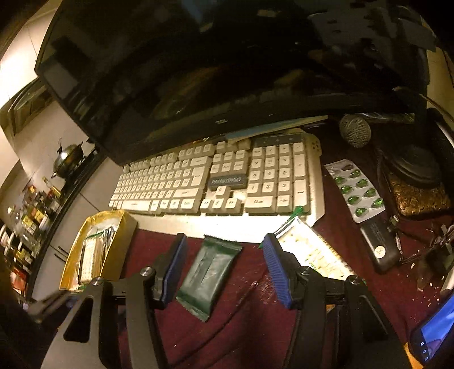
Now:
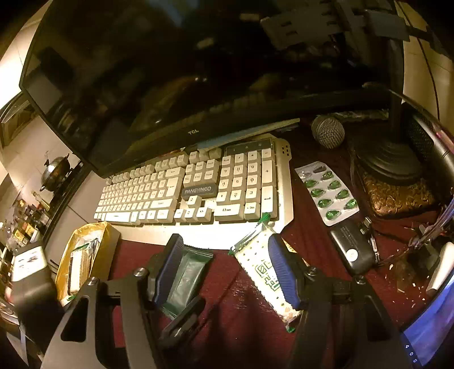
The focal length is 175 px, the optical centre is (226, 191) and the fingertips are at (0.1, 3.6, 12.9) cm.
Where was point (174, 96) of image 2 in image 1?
[198, 86]
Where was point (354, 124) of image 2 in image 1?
[380, 126]
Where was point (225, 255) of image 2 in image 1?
[255, 249]
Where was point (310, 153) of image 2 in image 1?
[338, 151]
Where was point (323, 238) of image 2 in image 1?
[354, 234]
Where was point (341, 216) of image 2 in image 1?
[368, 214]
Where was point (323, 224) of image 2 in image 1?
[353, 221]
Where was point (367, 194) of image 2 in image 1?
[393, 194]
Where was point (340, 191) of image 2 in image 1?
[368, 190]
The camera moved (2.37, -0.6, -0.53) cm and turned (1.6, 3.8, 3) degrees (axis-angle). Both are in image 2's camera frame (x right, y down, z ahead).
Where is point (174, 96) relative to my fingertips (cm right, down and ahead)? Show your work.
Match in image 1: (198, 86)
Lens distortion: too large to triangulate
Estimated depth ≈ 22.6 cm
Right of the camera ≈ -7.7 cm
Down from the camera ≈ -14.1 cm
From the fingertips = (right, down, depth) − fingertips = (-7.7, -14.1, 22.6) − (0.1, 3.6, 12.9) = (-7.8, -17.7, 9.7) cm
Between the fingers? no
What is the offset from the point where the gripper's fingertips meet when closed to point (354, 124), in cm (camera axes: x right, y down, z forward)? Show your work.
Match in image 1: (380, 126)
Lens distortion: too large to triangulate
Estimated depth ≈ 20.7 cm
Right of the camera ≈ 20.3 cm
Down from the camera ≈ -10.5 cm
From the fingertips = (right, down, depth) − fingertips = (20.3, -10.5, 20.7) − (0.1, 3.6, 12.9) = (20.2, -14.1, 7.8) cm
Between the fingers? no
